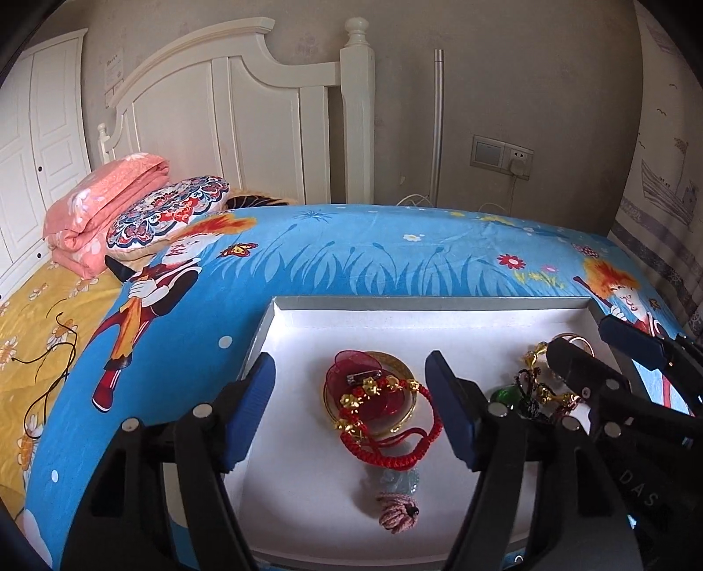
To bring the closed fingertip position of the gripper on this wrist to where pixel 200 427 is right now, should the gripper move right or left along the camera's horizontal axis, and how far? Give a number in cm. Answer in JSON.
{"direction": "left", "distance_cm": 4.4}

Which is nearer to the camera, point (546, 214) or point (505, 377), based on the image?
point (505, 377)

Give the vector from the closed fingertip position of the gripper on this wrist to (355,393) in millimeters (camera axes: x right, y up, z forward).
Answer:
(3, -22, 9)

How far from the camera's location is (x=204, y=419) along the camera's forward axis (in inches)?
2.61

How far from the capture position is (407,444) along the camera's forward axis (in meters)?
0.129

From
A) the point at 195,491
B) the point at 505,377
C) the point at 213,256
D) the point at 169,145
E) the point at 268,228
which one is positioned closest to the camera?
the point at 195,491

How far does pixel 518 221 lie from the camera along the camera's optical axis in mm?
384

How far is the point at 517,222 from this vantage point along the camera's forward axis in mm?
381

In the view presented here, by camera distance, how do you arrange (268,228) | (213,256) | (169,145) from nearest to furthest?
(213,256), (268,228), (169,145)

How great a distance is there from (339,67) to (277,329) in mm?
668

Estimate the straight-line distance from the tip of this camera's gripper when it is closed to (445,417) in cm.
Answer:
5.8

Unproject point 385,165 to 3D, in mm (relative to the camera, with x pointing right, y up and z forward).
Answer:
(99, 345, 701)

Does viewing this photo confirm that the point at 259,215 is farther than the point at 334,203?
No

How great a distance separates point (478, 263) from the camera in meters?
0.287

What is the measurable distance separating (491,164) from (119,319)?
2.713 feet

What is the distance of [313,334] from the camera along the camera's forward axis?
0.654 ft

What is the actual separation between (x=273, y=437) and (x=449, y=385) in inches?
4.46

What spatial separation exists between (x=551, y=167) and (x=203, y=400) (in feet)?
2.815

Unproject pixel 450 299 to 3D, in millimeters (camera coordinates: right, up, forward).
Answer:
(75, -8, 194)

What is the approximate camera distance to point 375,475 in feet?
0.408

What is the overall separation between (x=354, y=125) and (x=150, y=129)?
91.3 cm

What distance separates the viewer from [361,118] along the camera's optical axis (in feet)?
1.902

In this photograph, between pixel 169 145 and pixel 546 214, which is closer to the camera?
pixel 546 214

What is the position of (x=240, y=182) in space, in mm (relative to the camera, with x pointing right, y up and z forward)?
(-373, 362, 814)

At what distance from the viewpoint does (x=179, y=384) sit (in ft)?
0.556

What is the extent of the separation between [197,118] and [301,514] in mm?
1066

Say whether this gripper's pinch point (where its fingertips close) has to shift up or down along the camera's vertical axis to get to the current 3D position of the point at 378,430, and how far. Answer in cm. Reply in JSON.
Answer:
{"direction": "down", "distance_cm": 4.3}
